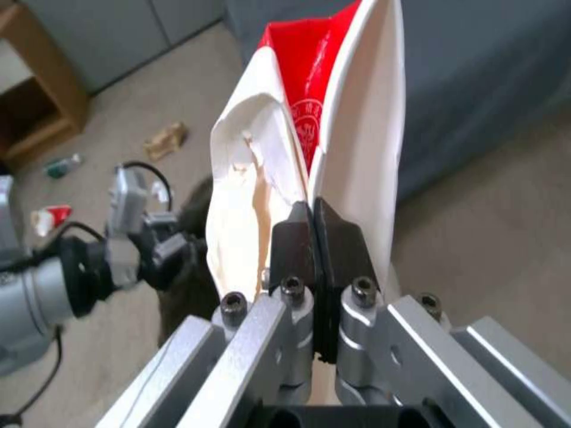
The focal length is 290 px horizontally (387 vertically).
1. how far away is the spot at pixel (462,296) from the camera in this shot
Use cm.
From the viewpoint of this photo, the spot at pixel (462,296) is 64.6 cm away.
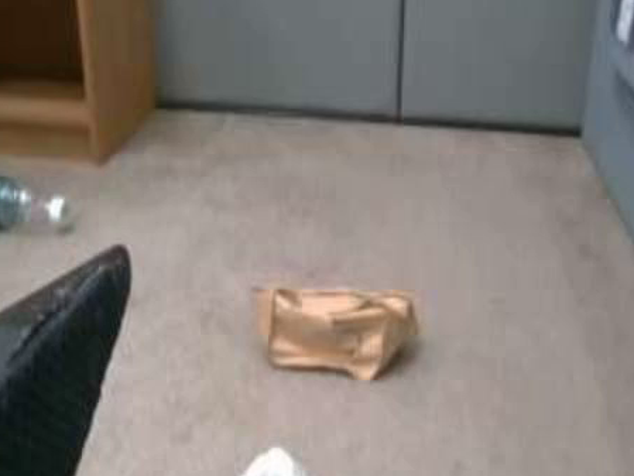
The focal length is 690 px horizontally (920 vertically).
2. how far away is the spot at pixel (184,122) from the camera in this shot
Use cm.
From the viewpoint of this photo, the spot at pixel (184,122) is 153.4 cm away.
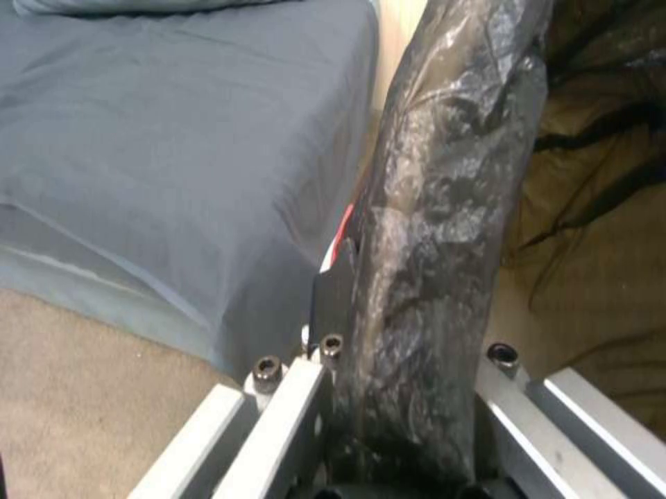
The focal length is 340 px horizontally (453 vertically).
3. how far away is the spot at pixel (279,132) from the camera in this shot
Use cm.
From the viewpoint of this photo, the spot at pixel (279,132) is 43.9 cm away.
